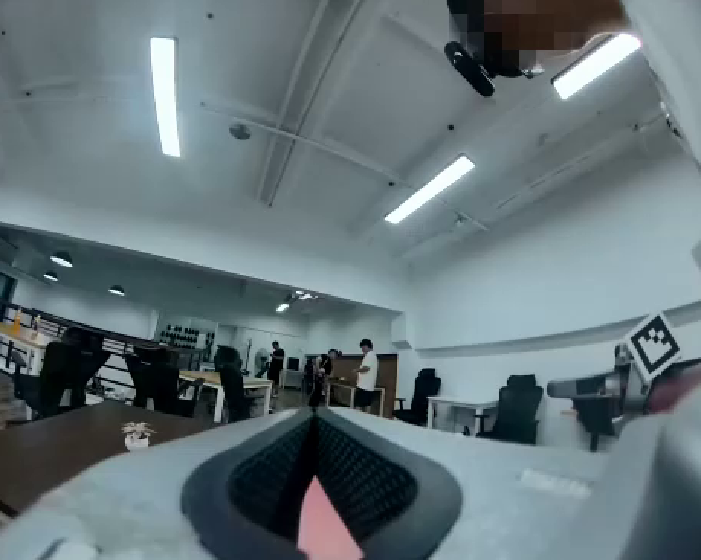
Prompt: From this vantage point, how far off is the surface at 426,418 in m?
Response: 3.10 meters

Prompt: Give me the range from the camera to the surface at 202,171. Use m.
Response: 2.65 meters

Prompt: i need the depth for the surface at 452,345
Use m.
Response: 3.22 meters

Prompt: distance camera the surface at 312,255
Use m.
Response: 3.38 meters

